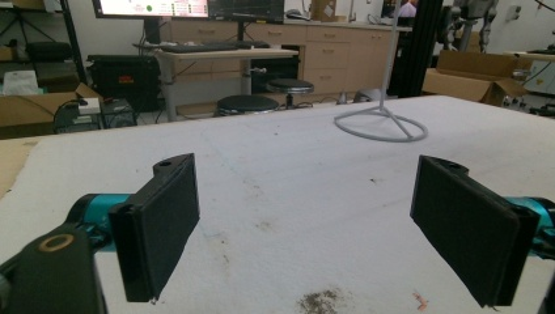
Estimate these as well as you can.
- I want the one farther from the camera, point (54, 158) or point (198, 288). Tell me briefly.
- point (54, 158)
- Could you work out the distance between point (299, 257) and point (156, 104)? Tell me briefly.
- roughly 232.6 centimeters
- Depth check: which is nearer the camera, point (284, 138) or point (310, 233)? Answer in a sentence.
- That's point (310, 233).
